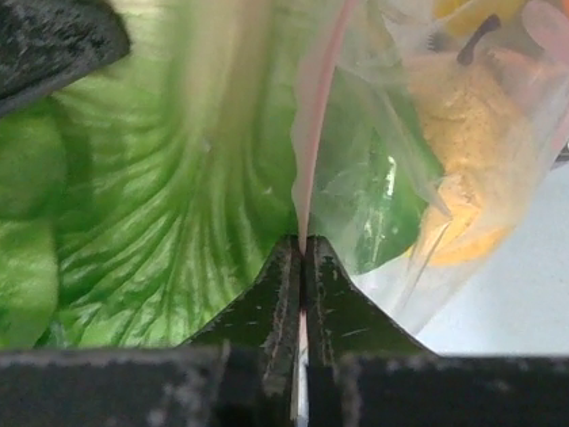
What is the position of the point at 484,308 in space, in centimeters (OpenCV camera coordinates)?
(11.2, 5.3, 32.4)

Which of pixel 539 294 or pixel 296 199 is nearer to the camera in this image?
pixel 296 199

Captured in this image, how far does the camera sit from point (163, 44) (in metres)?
0.129

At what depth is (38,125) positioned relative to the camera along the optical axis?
0.436ft

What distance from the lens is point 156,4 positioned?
0.408 feet

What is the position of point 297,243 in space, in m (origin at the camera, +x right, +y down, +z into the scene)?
(0.003, 0.007, 0.139)

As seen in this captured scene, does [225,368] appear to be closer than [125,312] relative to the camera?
Yes

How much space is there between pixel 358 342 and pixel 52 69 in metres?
0.087

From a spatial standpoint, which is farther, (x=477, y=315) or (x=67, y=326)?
(x=477, y=315)

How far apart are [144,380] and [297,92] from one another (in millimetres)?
114

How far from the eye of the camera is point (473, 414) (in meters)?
0.033

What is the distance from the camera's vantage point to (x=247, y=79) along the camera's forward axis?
13.5 cm

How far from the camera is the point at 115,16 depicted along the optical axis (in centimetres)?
12.5

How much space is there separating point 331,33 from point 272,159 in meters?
0.033

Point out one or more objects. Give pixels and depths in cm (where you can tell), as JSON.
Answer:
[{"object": "lettuce", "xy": [134, 128], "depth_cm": 13.6}, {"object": "zip-top bag", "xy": [527, 60]}, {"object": "zipper", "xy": [333, 46]}]

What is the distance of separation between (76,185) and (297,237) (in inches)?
2.10

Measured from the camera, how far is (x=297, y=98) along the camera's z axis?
0.464 feet

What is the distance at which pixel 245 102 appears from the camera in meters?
0.137
